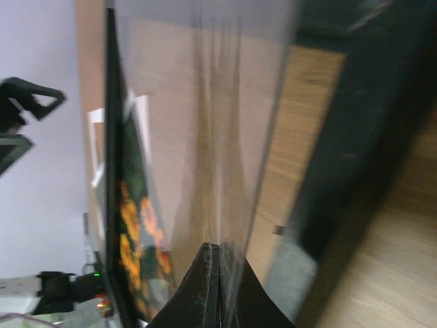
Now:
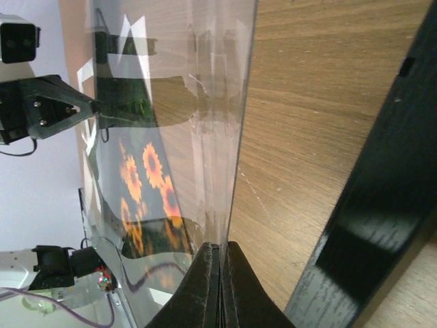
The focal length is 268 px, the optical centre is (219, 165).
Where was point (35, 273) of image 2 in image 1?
[38, 298]
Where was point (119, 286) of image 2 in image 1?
[116, 314]
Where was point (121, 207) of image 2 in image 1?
[120, 242]
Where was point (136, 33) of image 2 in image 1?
[140, 106]
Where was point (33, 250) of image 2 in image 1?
[38, 276]
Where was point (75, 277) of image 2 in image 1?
[76, 303]
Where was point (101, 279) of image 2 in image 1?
[100, 305]
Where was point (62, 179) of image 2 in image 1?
[69, 204]
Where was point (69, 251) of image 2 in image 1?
[72, 277]
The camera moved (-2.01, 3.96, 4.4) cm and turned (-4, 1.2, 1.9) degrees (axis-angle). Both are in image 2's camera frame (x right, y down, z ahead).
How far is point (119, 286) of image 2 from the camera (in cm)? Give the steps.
In image 1: (116, 314)
Lens distortion: small
Without the rotation = (116, 314) rotated by (4, -1.2, -1.9) degrees = (118, 295)
Disparity in y = 295 - 286 = 9 px, too small to triangulate
Depth ~ 54.3 cm
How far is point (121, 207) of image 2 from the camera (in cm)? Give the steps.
In image 1: (120, 242)
Lens distortion: small
Without the rotation = (120, 242) rotated by (4, -1.2, -1.9) degrees = (118, 226)
Disparity in y = 226 - 207 = 19 px
Pixels from centre = 226 - 165 = 61 px
Depth = (focal length * move down - pixels from centre * move ahead) / disparity = (268 * 3.96 - 61 * 4.4) / 19 = (1061.28 - 268.4) / 19 = 792.88 / 19 = 41.7 cm
